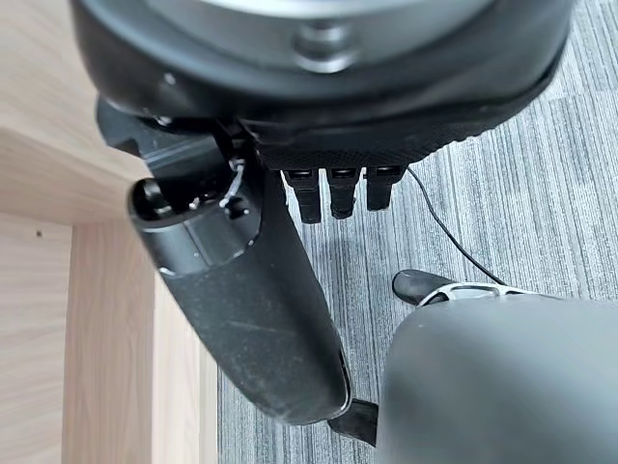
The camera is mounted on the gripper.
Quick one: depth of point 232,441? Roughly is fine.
approximately 620 millimetres
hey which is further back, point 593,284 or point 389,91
point 593,284
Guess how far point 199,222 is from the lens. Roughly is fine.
approximately 64 millimetres
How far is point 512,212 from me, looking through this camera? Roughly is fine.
approximately 574 millimetres
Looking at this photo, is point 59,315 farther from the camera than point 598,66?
no
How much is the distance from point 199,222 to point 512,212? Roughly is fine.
approximately 665 millimetres
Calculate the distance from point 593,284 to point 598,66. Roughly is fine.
approximately 449 millimetres
